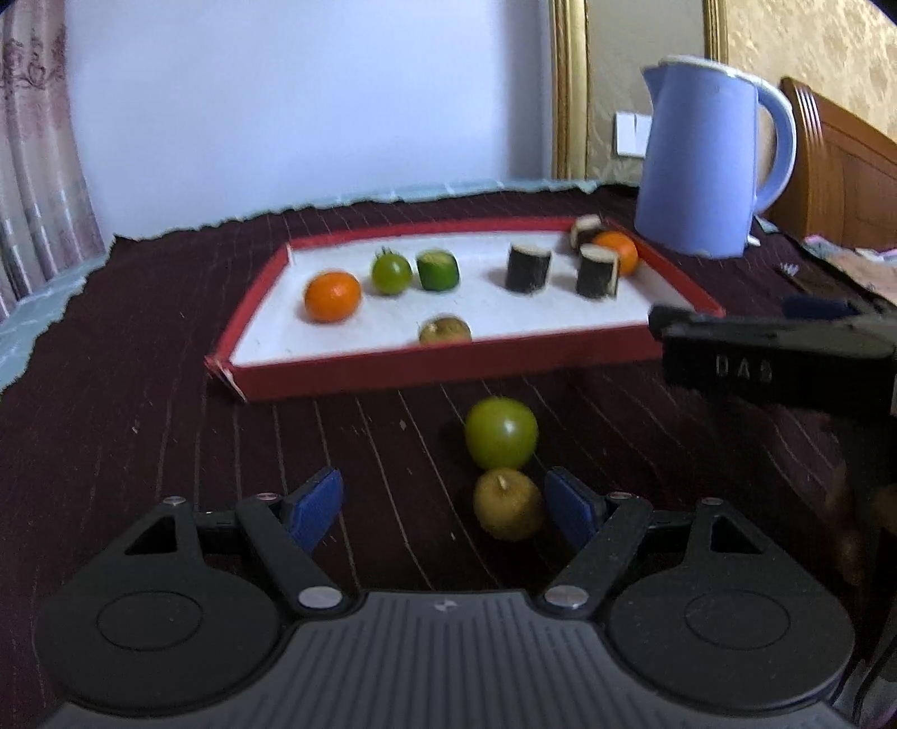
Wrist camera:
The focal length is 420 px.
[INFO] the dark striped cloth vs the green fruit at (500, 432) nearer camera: green fruit
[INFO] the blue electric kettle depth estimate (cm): 33.9
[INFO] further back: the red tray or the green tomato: green tomato
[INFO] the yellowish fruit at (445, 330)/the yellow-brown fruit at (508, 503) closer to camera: yellow-brown fruit
